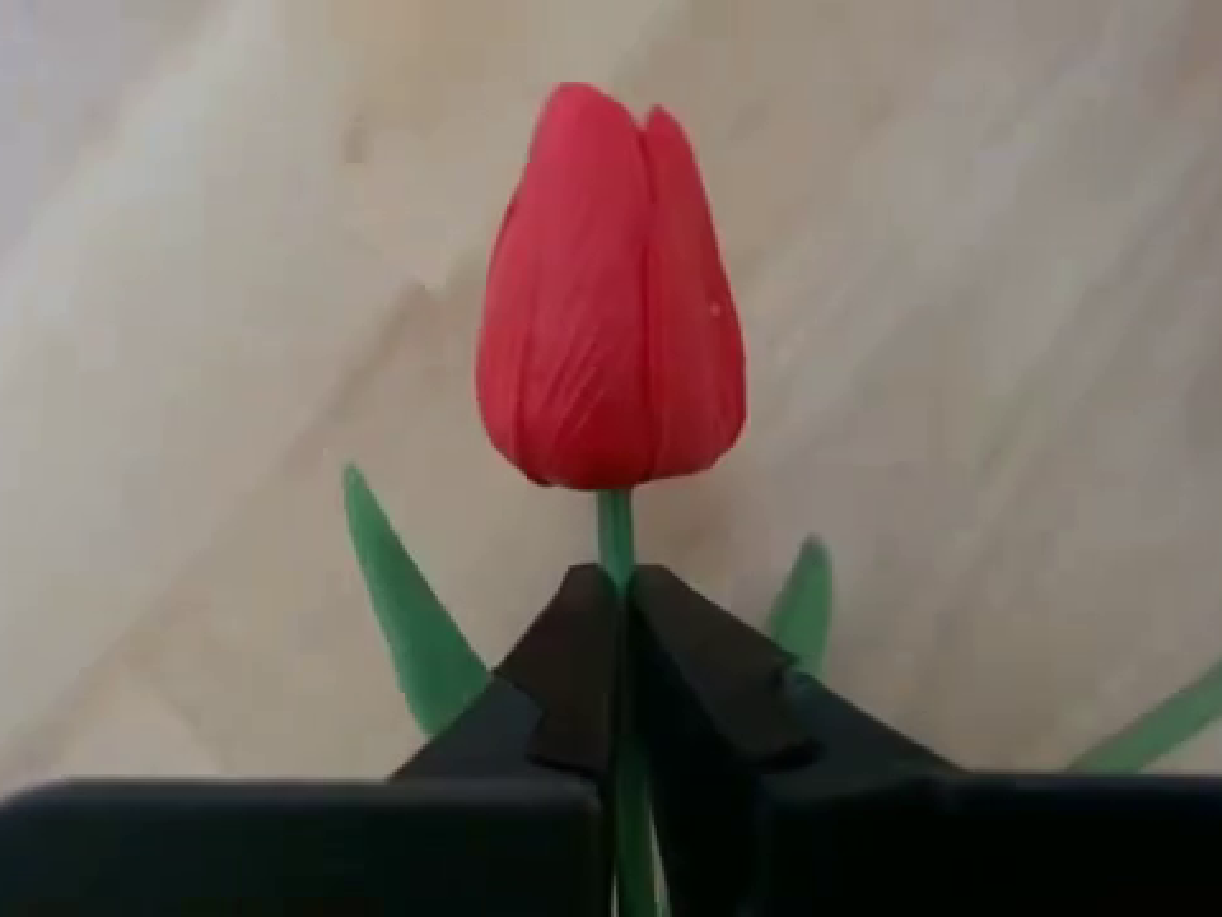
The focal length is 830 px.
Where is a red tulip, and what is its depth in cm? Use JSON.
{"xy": [609, 294], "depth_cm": 9.3}
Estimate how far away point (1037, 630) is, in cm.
13.3
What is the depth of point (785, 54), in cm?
16.6
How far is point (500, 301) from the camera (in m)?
0.101
